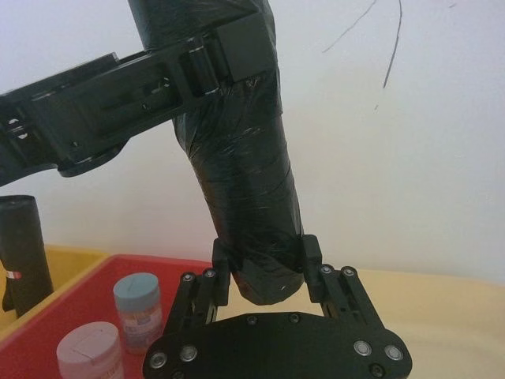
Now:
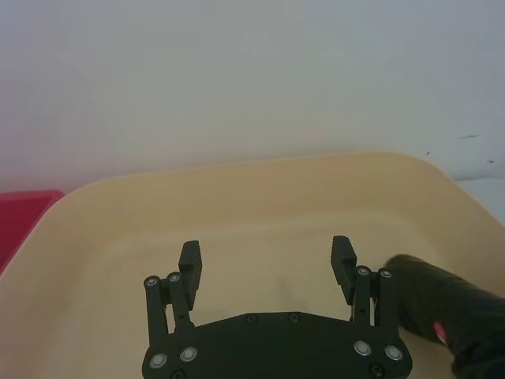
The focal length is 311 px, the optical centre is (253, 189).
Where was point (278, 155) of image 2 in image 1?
[390, 270]
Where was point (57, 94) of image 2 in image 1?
hidden
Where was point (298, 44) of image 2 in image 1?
[417, 192]
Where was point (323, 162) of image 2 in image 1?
[432, 282]
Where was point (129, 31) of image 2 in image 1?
[300, 170]
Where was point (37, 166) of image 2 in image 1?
[208, 246]
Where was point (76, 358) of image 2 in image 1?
out of view
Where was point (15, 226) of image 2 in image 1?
hidden
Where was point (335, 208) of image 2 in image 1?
[440, 326]
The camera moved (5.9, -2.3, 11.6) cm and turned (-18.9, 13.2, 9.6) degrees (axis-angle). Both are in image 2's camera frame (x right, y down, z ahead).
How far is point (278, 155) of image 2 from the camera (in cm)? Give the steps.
Match in image 1: (390, 270)
Lens distortion: small
Corrected for the turn = (390, 270) rotated by (18.9, -13.2, -9.6) degrees = (311, 148)
Shift in x = 311 - 278 = 33 px
Pixels from centre = 311 - 253 = 58 px
Depth = (focal length × move right - pixels from centre × move ahead) / shift = (311 × 5.9 - 58 × 11.6) / 33 = (1834.9 - 672.8) / 33 = 1162.1 / 33 = 35.2 cm
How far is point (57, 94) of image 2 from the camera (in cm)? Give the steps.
Match in image 1: hidden, so can't triangulate
Depth by eye ≈ 28.5 cm
